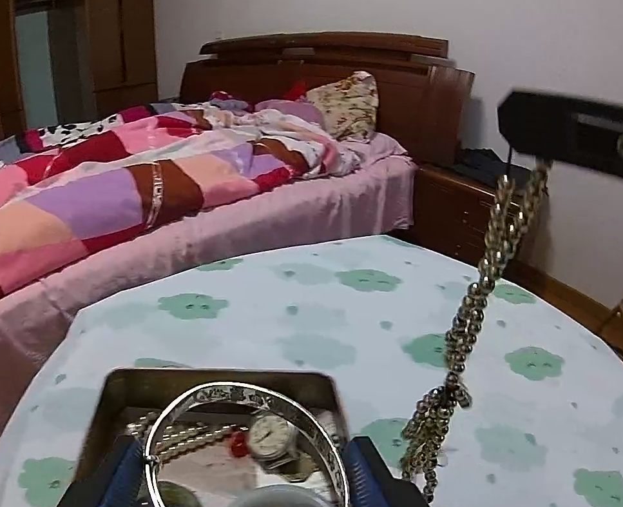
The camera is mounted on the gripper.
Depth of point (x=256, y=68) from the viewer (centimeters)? Approximately 228.6 centimeters.
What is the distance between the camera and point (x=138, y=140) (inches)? I'd say 45.8 inches.
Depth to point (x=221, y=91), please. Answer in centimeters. I'd say 238.9 centimeters.
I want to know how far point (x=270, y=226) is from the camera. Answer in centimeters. I'd estimate 109.7 centimeters.
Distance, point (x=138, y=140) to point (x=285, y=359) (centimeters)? It's about 109.5 centimeters.
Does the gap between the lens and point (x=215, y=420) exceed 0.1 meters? Yes
